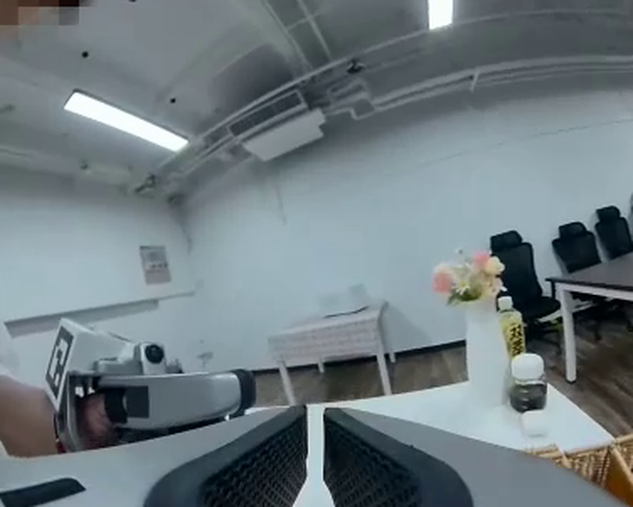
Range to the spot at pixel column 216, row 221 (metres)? roughly 3.674 m
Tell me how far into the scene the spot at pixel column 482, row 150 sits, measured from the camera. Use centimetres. roughly 260.8 cm
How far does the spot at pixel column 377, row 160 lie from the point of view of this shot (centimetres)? roughly 296.9 cm
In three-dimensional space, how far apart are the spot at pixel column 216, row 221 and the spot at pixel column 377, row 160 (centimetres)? roughly 242.5 cm
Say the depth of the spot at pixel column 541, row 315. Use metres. roughly 1.687 m
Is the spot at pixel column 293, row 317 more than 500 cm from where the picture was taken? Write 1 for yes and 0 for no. 0
